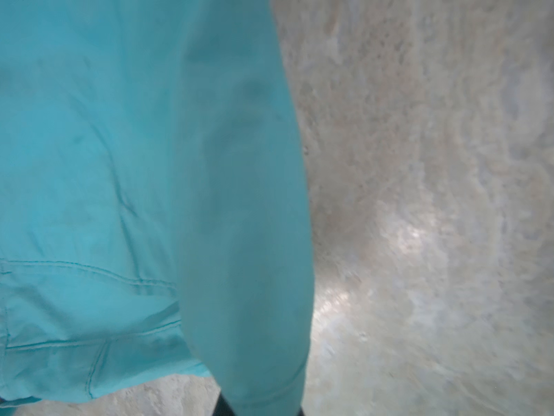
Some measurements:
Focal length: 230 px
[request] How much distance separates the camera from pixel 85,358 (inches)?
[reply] 5.4 inches.
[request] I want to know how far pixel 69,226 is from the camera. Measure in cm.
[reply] 12.8 centimeters.
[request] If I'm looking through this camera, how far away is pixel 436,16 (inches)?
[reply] 3.5 inches.
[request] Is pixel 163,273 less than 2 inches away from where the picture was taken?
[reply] No.
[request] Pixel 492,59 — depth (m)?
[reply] 0.089 meters.
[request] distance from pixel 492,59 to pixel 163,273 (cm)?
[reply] 16.5 centimeters.
